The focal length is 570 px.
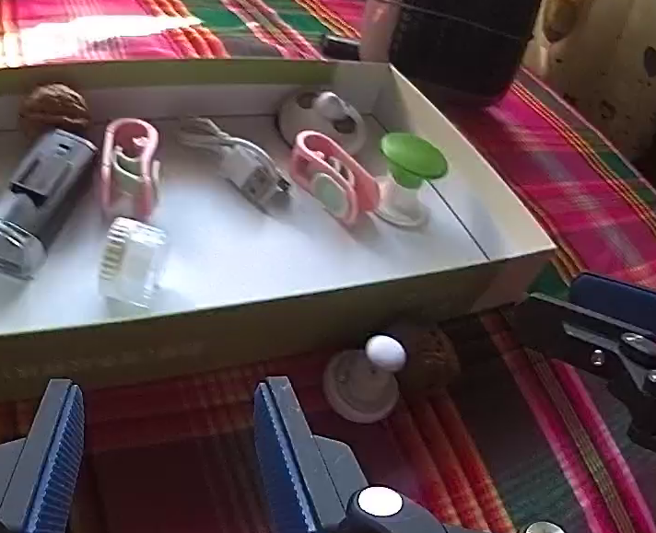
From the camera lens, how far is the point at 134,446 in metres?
0.16

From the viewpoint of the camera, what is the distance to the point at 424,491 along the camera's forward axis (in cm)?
17.9

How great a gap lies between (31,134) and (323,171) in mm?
129

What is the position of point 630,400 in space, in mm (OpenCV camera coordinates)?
(90, 37, 145)

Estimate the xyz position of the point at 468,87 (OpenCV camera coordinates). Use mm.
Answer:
(101, -118, 369)

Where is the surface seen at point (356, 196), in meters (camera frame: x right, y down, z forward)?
(0.013, -0.030, 0.245)

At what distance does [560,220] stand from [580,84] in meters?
0.70

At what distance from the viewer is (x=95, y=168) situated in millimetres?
221

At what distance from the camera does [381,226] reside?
0.26 metres

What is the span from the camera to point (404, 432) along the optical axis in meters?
0.19

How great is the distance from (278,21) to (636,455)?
376 millimetres

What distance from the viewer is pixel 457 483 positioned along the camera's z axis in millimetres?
185

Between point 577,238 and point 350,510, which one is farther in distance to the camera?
point 577,238

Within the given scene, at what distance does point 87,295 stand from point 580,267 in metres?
0.26

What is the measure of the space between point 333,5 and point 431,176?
0.30 m

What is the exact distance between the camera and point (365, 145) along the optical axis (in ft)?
1.00

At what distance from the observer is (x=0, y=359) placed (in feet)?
0.43

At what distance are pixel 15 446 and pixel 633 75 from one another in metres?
1.02

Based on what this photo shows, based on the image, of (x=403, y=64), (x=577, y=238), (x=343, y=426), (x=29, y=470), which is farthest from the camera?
(x=403, y=64)

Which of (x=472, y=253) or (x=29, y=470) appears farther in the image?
(x=472, y=253)

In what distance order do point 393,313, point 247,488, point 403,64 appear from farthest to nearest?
point 403,64, point 393,313, point 247,488

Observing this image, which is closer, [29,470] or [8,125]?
[29,470]

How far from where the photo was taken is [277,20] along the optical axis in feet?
1.36
